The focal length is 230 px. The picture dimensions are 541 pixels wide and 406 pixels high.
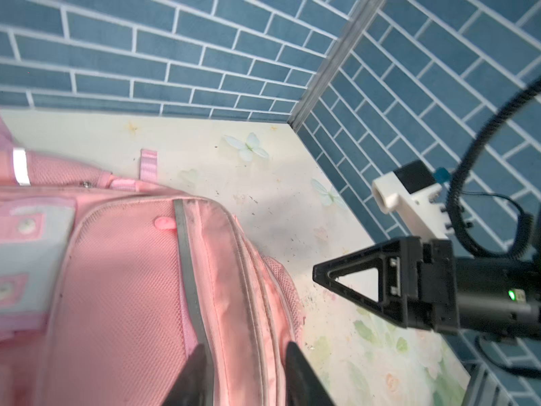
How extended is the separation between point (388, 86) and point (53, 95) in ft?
2.285

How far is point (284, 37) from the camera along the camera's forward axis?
21.36 inches

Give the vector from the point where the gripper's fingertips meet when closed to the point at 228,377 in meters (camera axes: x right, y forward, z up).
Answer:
(-0.024, 0.091, -0.080)

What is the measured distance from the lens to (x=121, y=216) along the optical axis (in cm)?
22.6

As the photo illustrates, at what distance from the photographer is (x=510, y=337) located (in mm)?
185

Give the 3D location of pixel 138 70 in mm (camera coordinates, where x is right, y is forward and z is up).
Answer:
(-247, 412, 227)

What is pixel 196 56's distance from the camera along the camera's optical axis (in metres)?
0.456

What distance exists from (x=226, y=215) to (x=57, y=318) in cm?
17.1

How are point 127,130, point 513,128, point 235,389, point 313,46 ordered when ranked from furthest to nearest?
point 313,46, point 513,128, point 127,130, point 235,389

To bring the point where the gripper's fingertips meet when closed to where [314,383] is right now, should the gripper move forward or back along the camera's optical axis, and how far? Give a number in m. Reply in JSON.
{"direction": "back", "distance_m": 0.021}

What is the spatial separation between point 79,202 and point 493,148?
681 mm

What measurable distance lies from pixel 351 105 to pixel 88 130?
0.622 meters

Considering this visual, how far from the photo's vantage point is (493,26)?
48.2cm

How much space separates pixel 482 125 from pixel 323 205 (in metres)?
0.320

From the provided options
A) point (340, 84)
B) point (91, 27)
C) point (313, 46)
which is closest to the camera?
point (91, 27)

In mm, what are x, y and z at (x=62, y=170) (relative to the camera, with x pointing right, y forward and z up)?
(-251, 248, 38)

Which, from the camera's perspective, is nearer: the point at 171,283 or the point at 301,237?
the point at 171,283

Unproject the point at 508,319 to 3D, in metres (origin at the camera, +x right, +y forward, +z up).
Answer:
(0.174, 0.184, -0.081)

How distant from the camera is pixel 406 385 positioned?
1.308 ft

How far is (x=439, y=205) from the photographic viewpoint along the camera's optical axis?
248 mm

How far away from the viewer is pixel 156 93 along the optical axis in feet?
1.522

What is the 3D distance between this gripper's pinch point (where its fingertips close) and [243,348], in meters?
0.117

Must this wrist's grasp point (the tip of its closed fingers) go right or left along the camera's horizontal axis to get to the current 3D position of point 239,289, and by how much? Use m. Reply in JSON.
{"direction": "left", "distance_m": 0.020}

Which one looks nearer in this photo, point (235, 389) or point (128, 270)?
point (235, 389)

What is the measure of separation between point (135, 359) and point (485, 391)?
0.687 m

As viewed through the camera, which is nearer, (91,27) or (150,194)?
(150,194)

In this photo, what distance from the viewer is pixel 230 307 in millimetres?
208
